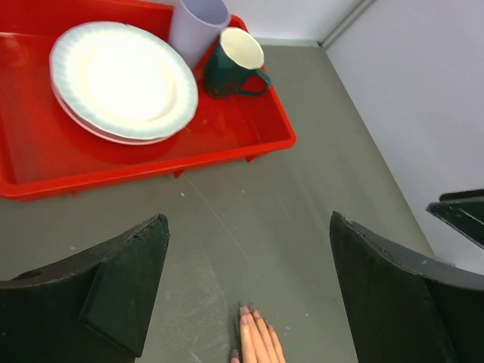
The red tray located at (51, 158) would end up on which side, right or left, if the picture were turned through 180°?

Right

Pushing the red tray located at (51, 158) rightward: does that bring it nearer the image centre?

Yes

